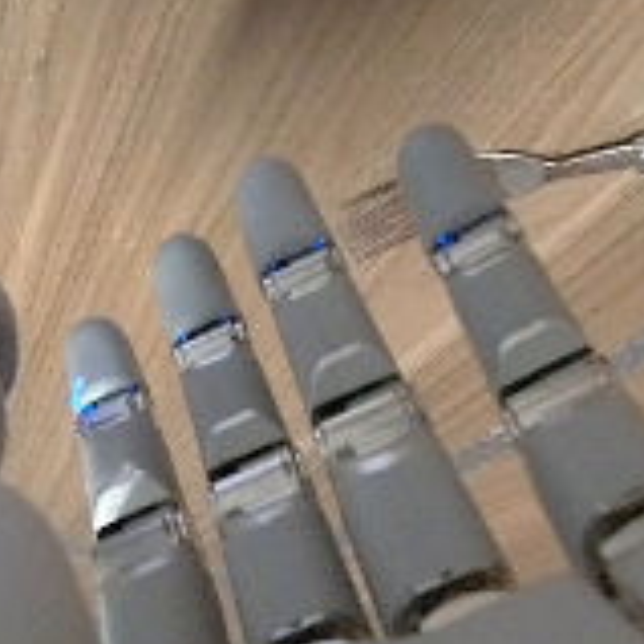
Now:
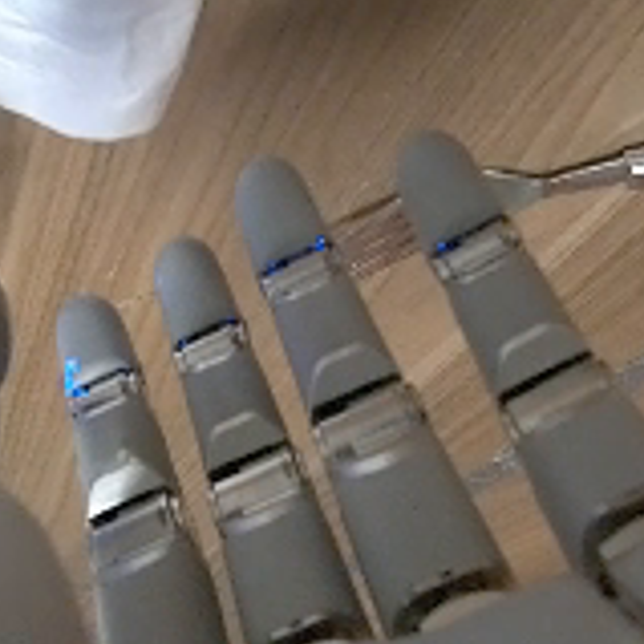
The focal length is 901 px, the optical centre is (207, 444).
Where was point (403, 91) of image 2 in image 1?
[425, 73]
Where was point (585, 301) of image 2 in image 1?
[585, 285]
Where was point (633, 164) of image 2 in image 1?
[643, 149]
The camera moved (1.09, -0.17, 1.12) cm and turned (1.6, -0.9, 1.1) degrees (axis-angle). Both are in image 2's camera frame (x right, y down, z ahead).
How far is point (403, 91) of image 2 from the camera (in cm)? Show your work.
Match in image 1: (425, 73)
Lens distortion: small, but non-square pixels can throw off triangulation
Estimated depth: about 25.5 cm
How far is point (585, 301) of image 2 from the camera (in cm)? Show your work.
Match in image 1: (585, 285)
Lens distortion: small, but non-square pixels can throw off triangulation
Estimated depth: about 33.1 cm
